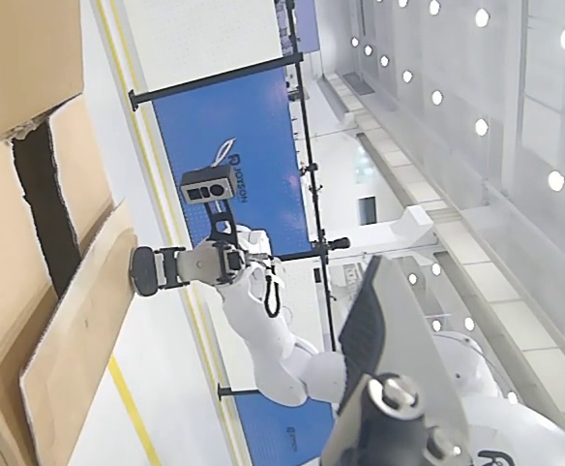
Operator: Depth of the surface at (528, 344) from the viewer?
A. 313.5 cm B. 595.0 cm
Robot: B. 595.0 cm
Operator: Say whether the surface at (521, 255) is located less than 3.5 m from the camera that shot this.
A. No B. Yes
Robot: A. No
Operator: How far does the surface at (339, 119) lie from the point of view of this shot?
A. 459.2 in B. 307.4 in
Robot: B. 307.4 in
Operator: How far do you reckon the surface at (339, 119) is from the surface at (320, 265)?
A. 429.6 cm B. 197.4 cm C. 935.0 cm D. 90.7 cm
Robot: A. 429.6 cm
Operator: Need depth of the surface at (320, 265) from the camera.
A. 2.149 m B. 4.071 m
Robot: B. 4.071 m
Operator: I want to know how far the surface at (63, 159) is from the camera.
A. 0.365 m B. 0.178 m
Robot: A. 0.365 m
